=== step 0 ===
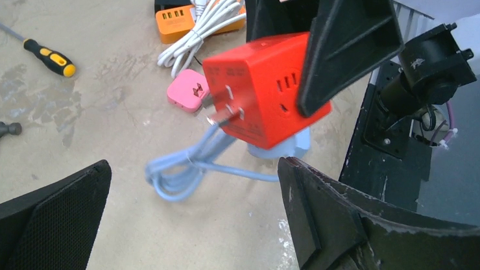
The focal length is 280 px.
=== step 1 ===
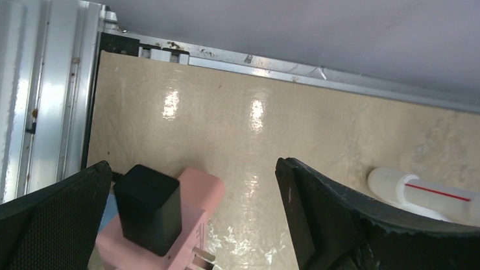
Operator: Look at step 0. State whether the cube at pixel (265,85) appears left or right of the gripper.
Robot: right
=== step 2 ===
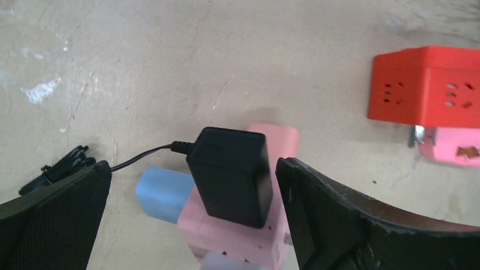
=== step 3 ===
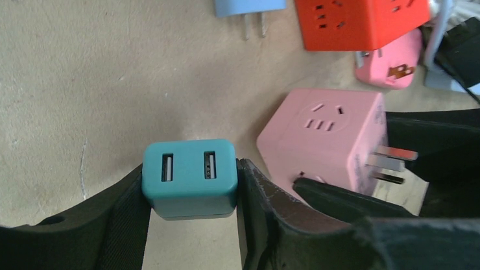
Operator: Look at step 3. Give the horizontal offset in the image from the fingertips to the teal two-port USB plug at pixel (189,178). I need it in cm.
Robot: 0.2 to the left
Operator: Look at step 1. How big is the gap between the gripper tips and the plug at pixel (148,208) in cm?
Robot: 4.2
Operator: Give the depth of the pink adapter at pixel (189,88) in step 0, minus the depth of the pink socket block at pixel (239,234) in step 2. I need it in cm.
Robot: 29.0
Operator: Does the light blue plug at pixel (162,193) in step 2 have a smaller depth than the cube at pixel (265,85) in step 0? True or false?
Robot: false
